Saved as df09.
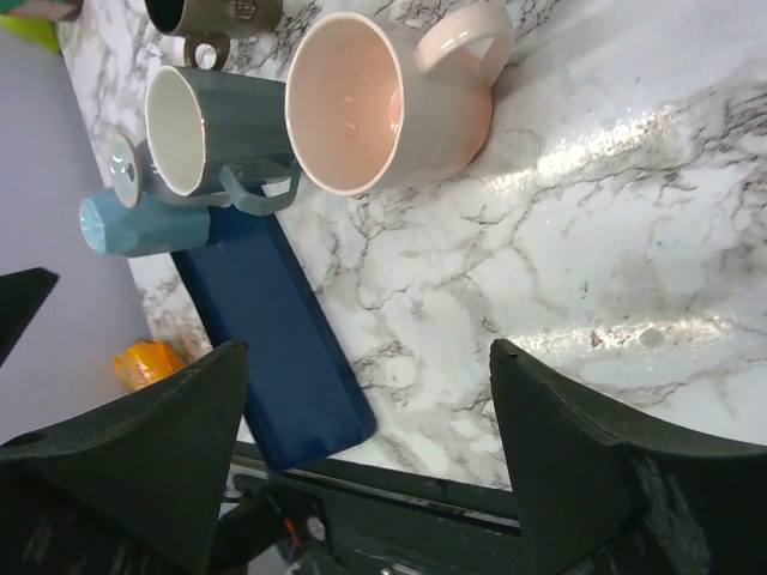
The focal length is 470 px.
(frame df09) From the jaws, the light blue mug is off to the left as seen in the photo.
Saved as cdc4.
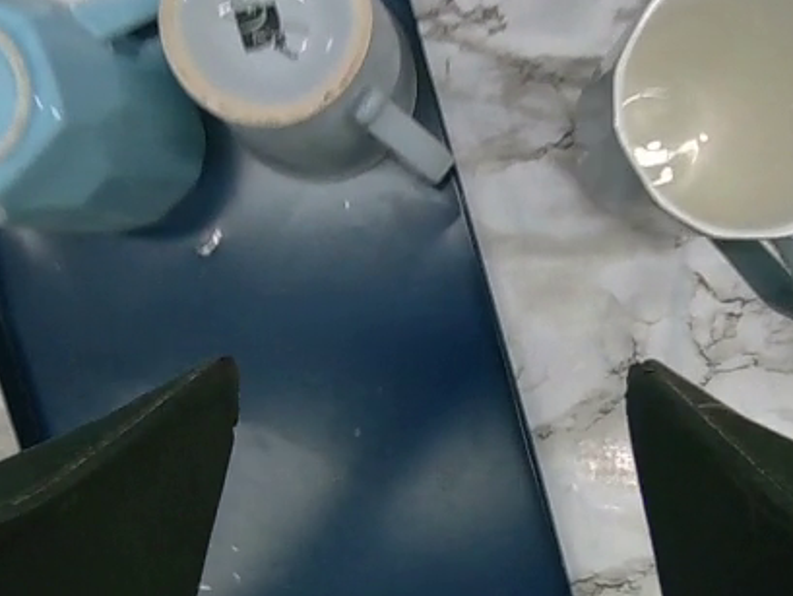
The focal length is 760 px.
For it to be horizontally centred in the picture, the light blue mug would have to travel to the right.
